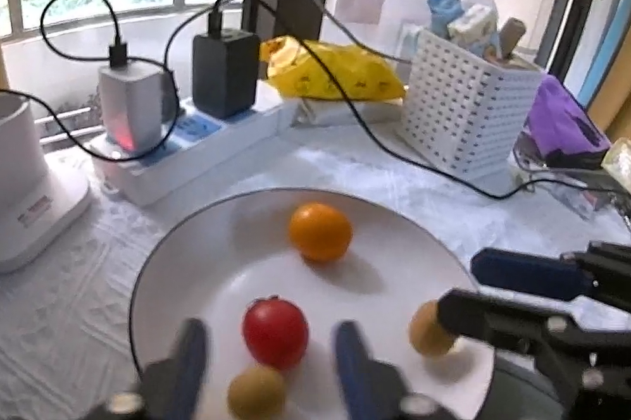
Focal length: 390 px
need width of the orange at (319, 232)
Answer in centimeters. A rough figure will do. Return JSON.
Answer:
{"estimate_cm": 4}
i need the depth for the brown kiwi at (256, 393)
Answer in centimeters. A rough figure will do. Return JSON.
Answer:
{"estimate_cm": 14}
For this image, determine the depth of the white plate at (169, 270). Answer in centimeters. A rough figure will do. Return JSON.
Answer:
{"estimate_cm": 19}
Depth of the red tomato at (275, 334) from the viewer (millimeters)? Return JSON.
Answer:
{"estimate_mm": 160}
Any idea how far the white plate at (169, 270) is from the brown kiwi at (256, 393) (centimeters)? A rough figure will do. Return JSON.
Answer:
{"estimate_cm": 8}
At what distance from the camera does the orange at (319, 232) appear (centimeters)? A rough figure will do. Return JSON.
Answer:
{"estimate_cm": 22}
